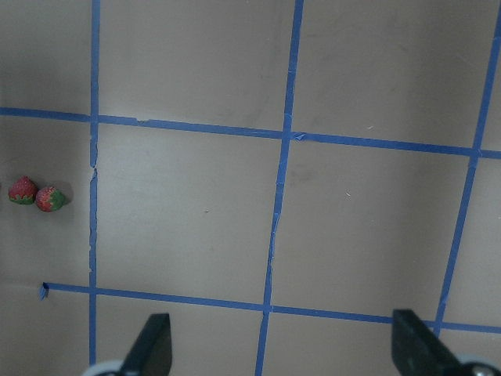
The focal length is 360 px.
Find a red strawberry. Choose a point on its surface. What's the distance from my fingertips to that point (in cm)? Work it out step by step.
Where the fingertips would meet: pixel (279, 320), depth ≈ 16.0 cm
Red strawberry: pixel (23, 191), depth ≈ 45.8 cm
Forward = object depth - fingertip depth = 45.8 - 16.0 = 29.8 cm
Right of the fingertips ≈ -30.0 cm
Down from the fingertips ≈ -5.5 cm
Total distance = √(forward² + right² + down²) = √(29.8² + (-30.0)² + (-5.5)²) = 42.6 cm
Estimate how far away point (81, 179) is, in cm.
48.0
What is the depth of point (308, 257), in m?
0.489
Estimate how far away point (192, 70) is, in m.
0.447
